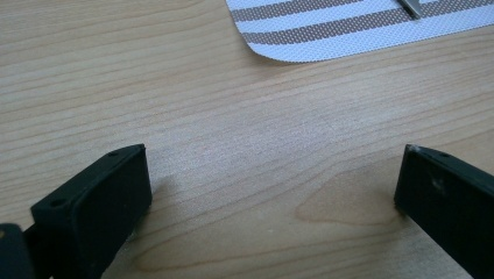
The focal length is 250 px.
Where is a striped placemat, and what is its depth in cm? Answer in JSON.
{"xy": [295, 30], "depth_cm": 13.6}
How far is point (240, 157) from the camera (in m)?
0.105
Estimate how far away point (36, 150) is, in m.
0.106
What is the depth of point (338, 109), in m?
0.115
